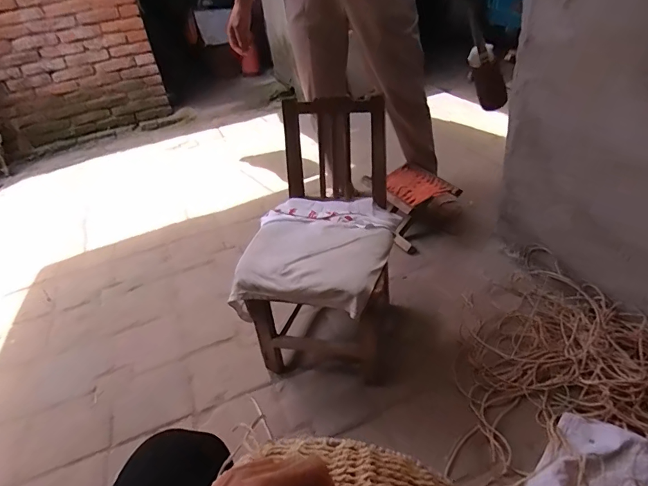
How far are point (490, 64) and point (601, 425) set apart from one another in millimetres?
1043

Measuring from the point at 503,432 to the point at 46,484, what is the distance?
41.46 inches

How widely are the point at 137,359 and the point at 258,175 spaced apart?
1.204 meters

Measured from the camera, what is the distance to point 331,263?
939mm

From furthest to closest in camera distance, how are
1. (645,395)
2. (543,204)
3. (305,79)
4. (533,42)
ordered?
(305,79) → (543,204) → (533,42) → (645,395)

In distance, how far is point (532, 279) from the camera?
4.180 ft

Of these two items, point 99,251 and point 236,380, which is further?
point 99,251

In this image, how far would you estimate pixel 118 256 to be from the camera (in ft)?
5.648

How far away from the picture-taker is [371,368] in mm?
1056

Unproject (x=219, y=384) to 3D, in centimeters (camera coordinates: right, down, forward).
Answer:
(-27.9, 37.7, 114.7)

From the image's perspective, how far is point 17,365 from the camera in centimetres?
131.4

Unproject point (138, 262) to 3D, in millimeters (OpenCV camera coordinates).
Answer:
(-722, 76, 1674)

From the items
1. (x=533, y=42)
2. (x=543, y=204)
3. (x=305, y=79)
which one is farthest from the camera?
(x=305, y=79)

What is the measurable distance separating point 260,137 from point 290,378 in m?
1.842

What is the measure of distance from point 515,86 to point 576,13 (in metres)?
0.234

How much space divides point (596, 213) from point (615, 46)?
384 millimetres

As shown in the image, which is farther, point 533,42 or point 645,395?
point 533,42

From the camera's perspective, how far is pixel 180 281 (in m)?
1.597

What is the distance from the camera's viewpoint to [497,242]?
56.96 inches

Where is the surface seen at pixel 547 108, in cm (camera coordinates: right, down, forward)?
(56.5, -34.1, 108.7)

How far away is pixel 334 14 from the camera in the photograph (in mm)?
1286

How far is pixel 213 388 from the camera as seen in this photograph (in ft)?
3.734
